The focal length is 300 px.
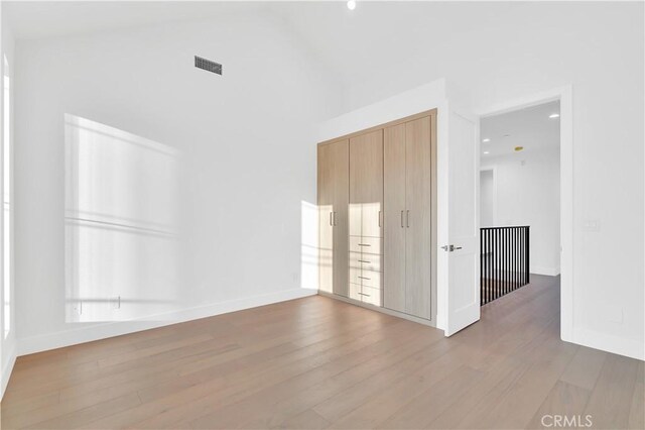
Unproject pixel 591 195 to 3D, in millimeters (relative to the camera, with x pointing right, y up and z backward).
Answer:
(2445, 179, -2752)

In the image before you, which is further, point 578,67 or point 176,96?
point 176,96

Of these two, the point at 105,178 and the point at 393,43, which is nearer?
the point at 105,178

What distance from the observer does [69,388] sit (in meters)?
2.08

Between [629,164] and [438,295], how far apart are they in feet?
6.49

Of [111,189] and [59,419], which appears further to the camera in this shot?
[111,189]

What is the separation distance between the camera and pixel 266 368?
2.36 metres

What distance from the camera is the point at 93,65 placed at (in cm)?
292

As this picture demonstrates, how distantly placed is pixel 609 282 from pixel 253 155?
3973mm

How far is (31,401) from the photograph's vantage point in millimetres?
1928

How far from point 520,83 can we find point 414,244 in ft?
6.74

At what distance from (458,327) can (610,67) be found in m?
2.74

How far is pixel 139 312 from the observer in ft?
10.3

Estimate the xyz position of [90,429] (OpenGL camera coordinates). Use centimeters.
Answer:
(-128, -118, -167)

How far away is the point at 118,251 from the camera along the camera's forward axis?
3021 millimetres

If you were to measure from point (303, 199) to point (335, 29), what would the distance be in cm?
251

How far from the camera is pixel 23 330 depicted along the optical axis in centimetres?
257

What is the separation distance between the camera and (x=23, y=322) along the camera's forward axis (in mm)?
2568

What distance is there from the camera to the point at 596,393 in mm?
1994

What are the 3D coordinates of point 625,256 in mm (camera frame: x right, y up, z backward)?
(2587, -357, -2582)

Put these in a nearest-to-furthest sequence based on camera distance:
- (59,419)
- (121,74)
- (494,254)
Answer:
(59,419)
(121,74)
(494,254)

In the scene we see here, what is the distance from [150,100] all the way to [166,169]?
2.44 ft

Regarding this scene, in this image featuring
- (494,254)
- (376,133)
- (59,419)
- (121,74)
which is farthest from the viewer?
(494,254)
